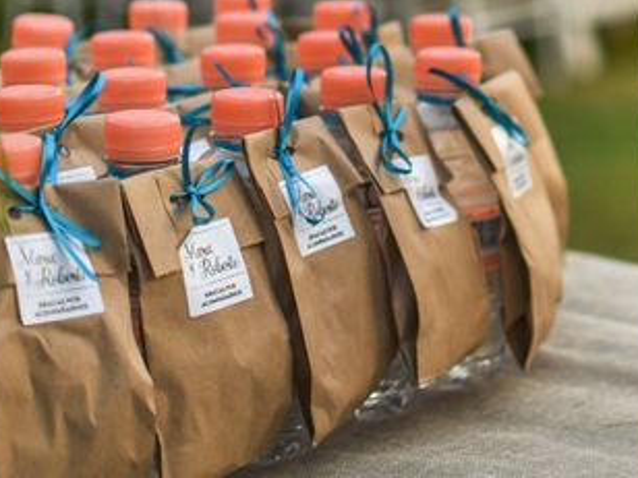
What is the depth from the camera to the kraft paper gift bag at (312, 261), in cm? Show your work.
Opposite edges: (271, 129), (341, 426)
Actual size parallel to the image plane ≈ 13.5 cm
Size in pixels = √((341 - 271)² + (426 - 129)²) = 305 px
Focal length ≈ 3170 px
Depth = focal length · actual size / size in pixels = 3170 · 13.5 / 305 = 140.3 cm
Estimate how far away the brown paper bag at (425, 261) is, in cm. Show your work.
Opposite edges: (369, 105), (446, 375)
Actual size parallel to the image plane ≈ 12.8 cm
Size in pixels = √((446 - 369)² + (375 - 105)²) = 281 px
Depth = focal length · actual size / size in pixels = 3170 · 12.8 / 281 = 144.4 cm
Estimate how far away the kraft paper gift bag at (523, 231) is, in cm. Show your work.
Opposite edges: (468, 96), (528, 366)
Actual size parallel to the image plane ≈ 13.2 cm
Size in pixels = √((528 - 468)² + (366 - 96)²) = 277 px
Depth = focal length · actual size / size in pixels = 3170 · 13.2 / 277 = 151.1 cm
